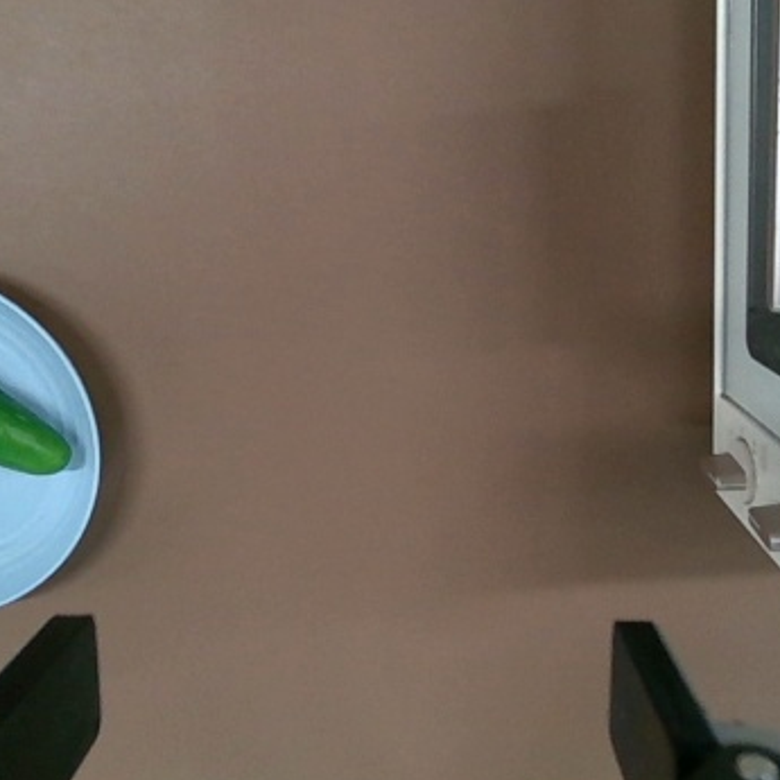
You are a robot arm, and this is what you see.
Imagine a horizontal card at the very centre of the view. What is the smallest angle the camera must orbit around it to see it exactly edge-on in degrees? Approx. 75°.
